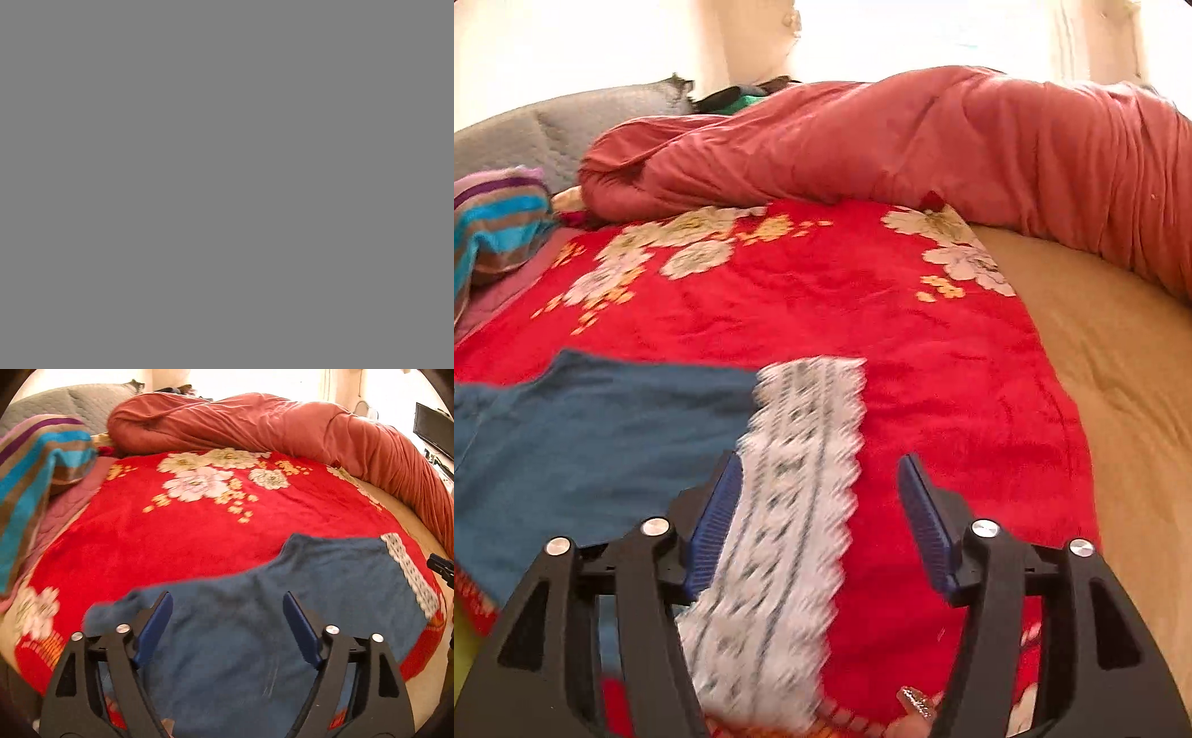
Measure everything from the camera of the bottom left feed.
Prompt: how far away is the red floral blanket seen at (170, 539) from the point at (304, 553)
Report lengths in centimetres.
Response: 19.4 cm.

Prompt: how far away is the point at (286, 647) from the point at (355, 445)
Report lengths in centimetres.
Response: 76.0 cm.

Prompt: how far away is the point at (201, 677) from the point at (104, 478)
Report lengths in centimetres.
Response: 60.1 cm.

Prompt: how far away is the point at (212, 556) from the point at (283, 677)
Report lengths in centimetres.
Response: 17.1 cm.

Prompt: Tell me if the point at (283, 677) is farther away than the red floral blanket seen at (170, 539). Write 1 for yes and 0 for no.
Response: 0

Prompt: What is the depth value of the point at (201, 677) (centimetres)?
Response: 11.3 cm.

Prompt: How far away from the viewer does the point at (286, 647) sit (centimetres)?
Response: 14.4 cm.

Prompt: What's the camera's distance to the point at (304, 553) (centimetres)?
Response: 22.0 cm.

